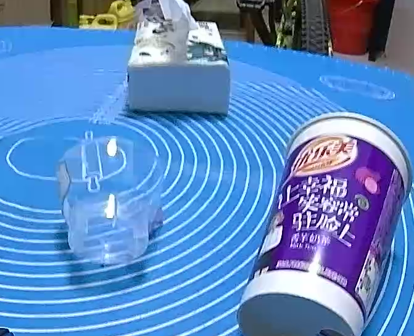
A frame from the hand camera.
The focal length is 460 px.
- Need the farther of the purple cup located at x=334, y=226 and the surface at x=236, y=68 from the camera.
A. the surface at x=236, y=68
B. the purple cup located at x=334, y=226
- A
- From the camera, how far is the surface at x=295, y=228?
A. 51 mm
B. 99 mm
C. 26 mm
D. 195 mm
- D
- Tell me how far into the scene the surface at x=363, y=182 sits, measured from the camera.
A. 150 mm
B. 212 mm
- B
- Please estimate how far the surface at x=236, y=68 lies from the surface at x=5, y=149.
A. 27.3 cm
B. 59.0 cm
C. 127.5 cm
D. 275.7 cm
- A
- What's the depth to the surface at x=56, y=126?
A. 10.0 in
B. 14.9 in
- B
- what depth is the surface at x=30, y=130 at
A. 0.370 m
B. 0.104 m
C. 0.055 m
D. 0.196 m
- A
